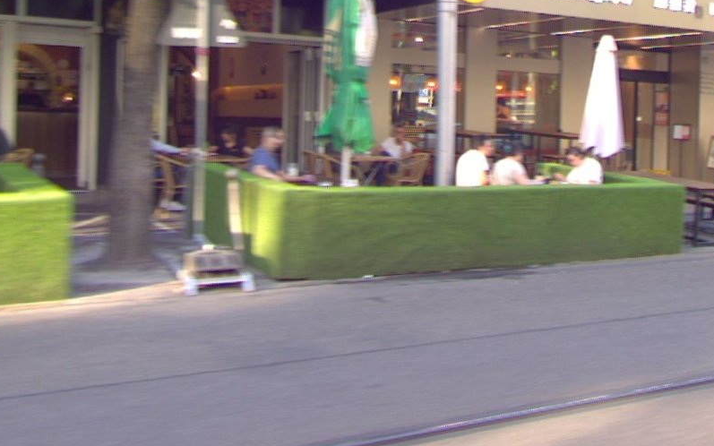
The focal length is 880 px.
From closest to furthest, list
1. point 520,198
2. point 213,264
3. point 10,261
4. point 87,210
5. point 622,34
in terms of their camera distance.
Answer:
1. point 10,261
2. point 213,264
3. point 520,198
4. point 87,210
5. point 622,34

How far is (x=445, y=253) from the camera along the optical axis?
30.4 feet

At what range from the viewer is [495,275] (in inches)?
343

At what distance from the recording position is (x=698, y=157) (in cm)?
1886

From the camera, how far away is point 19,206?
7.10 meters

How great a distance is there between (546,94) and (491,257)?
838 centimetres

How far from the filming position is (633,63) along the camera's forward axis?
19949mm

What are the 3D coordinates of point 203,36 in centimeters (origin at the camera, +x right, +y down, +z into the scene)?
(-148, -173, 843)

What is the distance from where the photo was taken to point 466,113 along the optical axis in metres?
15.8

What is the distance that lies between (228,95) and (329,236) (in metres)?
10.6

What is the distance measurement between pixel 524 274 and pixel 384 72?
22.4 feet

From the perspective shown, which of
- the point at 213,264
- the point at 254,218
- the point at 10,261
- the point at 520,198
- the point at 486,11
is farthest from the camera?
the point at 486,11

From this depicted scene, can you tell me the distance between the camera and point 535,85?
17.3 meters

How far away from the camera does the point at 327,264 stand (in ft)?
28.1

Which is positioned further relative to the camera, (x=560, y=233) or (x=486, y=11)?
(x=486, y=11)

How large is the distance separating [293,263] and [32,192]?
243cm

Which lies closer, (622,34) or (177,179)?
(177,179)

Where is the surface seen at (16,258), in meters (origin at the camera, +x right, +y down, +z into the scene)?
(-2.73, 0.26, 7.20)

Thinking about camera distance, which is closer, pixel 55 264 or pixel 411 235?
pixel 55 264

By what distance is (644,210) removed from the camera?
1061cm

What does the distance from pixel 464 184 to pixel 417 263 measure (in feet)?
3.16

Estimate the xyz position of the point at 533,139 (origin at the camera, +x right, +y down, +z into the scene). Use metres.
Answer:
(3.45, -1.57, 17.11)

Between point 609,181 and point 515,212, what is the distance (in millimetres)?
1417
